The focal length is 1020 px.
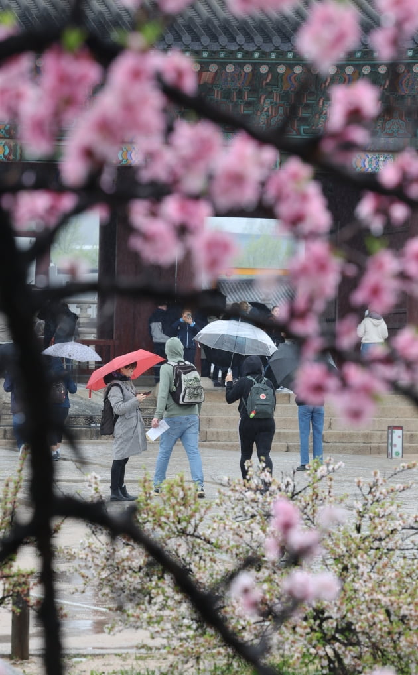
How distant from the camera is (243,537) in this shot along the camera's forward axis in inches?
184

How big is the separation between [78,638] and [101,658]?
38cm

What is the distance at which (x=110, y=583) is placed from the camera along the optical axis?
474cm

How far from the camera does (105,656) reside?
5297 millimetres

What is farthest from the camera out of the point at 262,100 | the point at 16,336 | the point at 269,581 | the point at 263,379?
the point at 262,100

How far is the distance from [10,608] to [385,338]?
13.3 meters

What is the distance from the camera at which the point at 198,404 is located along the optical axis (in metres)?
10.1

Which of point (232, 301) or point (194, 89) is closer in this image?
point (194, 89)

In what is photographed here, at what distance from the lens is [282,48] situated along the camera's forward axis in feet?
55.0

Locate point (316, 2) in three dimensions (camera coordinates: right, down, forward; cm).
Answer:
(186, -578, 1761)

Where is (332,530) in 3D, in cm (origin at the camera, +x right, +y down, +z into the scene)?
(60, 93, 493)

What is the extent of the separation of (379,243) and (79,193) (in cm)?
56

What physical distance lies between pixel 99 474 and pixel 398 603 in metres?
7.72

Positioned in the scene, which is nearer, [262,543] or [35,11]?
[262,543]

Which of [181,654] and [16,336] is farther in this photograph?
[181,654]

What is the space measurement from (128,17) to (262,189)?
15.5 metres

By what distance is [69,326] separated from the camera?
15.1 metres

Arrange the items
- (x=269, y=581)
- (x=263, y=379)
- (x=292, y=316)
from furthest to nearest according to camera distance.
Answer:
(x=263, y=379)
(x=269, y=581)
(x=292, y=316)

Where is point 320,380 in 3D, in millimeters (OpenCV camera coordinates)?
(209, 80, 1906)

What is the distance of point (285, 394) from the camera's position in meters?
17.2

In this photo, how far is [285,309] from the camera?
6.34 feet

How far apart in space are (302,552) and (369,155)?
1565cm

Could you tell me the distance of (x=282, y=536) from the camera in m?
4.54
